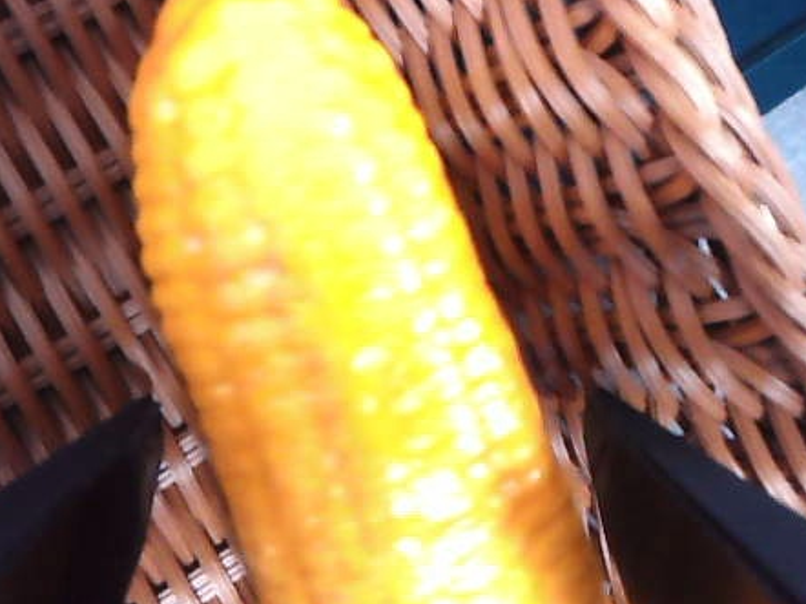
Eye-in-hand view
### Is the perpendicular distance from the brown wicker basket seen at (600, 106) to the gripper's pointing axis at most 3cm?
no

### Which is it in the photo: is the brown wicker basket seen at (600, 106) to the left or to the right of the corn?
right

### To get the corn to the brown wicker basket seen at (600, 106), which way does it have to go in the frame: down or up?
up

